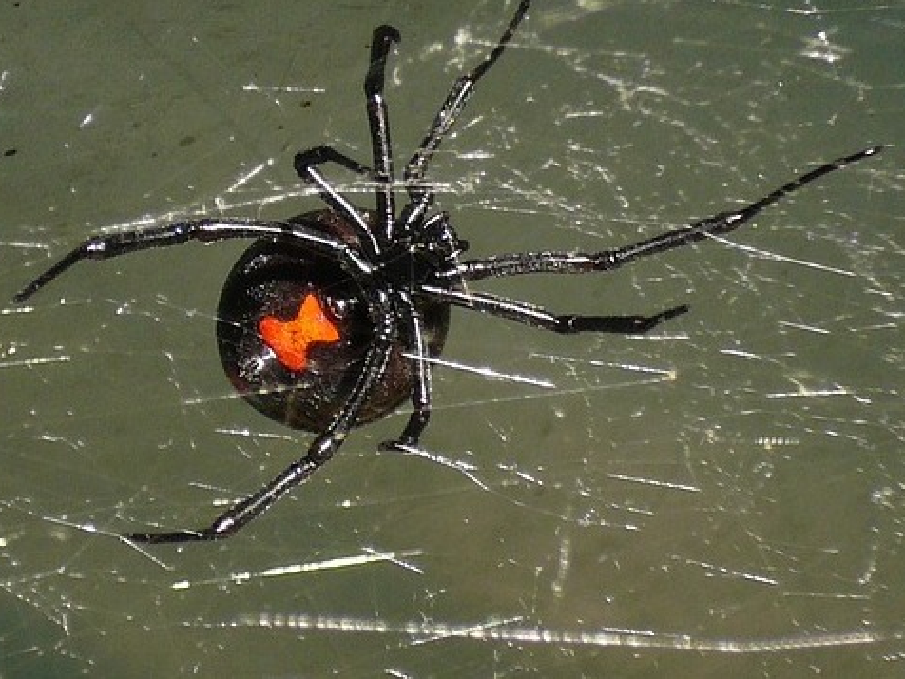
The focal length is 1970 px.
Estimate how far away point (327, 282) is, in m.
0.084
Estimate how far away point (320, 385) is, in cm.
8.2
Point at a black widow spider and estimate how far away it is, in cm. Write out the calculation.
Pixel: (371, 286)
Edges: (21, 301), (873, 149)
Apparent size = √((873 - 21)² + (301 - 149)²) = 865 px
Actual size ≈ 3.7 cm
Depth = focal length · actual size / apparent size = 1970 · 3.7 / 865 = 8.4 cm
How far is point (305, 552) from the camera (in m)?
0.093
